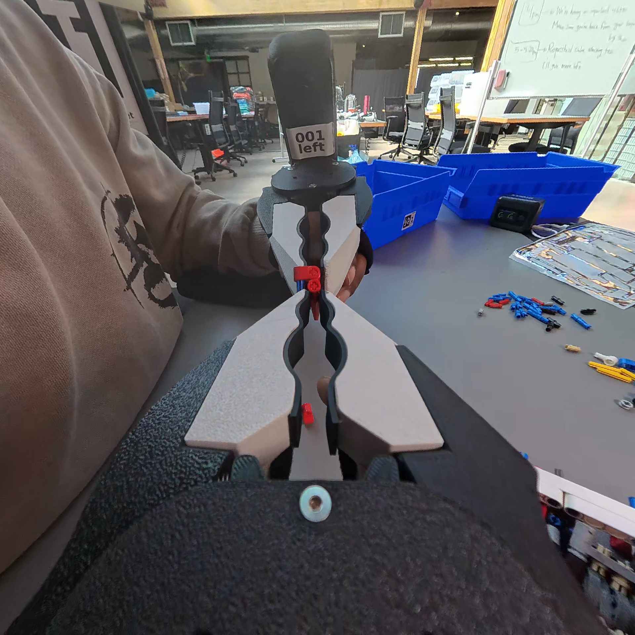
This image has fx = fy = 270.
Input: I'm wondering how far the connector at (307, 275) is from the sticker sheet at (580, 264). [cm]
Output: 48 centimeters
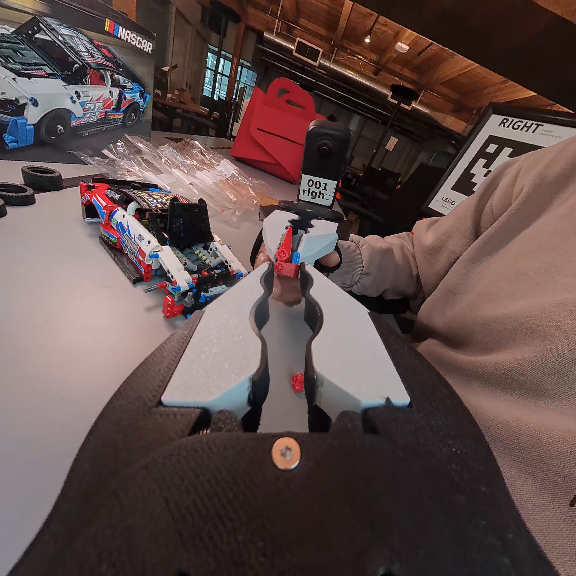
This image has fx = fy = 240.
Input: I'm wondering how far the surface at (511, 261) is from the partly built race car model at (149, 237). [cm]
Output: 39 centimeters
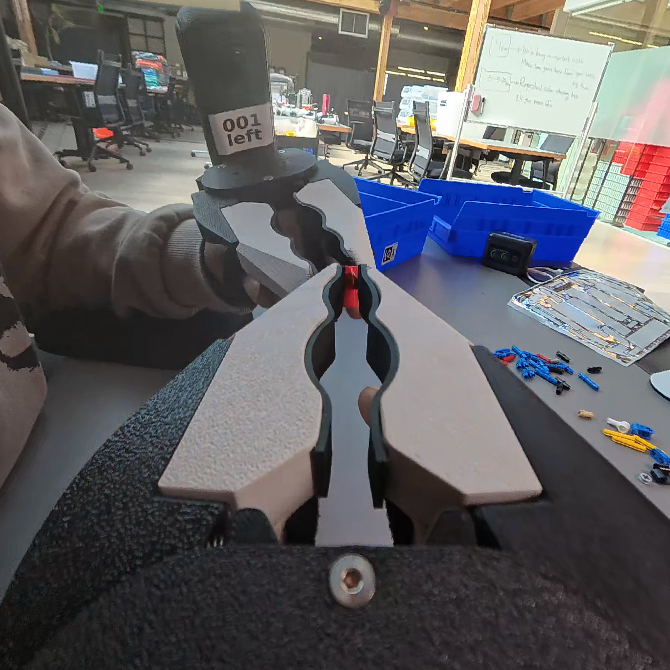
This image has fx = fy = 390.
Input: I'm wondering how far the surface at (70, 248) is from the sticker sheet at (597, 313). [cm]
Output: 60 centimeters
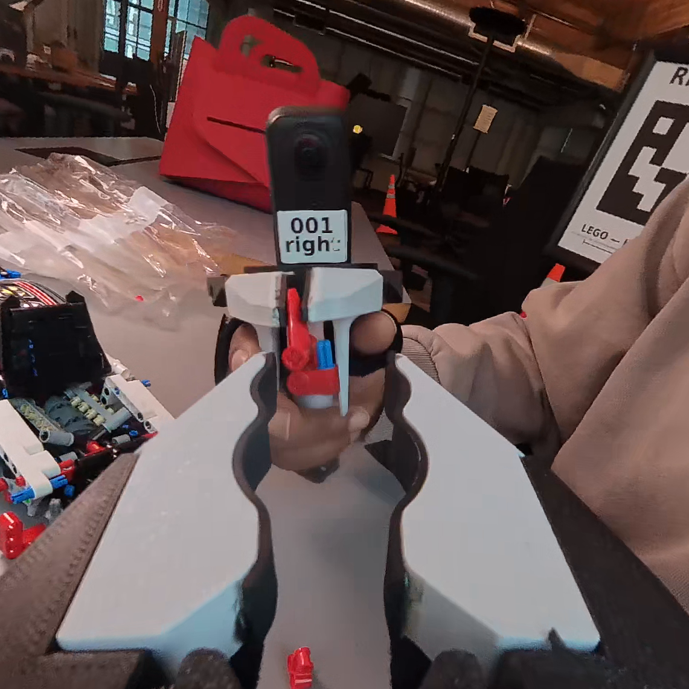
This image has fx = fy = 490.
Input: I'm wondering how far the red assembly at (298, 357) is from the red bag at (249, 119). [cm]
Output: 93 centimeters
